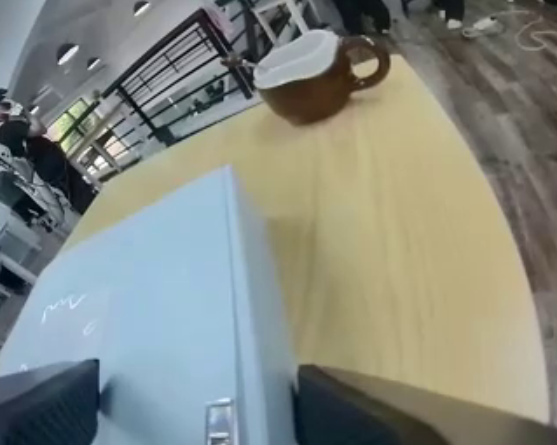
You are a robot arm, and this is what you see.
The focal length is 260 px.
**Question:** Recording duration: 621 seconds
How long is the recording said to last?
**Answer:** The recording lasts 621 seconds.

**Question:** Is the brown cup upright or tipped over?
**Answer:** The brown cup is upright.

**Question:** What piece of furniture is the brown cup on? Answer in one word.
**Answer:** Table

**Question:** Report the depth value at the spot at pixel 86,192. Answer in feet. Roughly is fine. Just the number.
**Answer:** 6

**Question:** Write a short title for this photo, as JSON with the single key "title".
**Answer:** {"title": "A pale box and a brown cup indoors"}

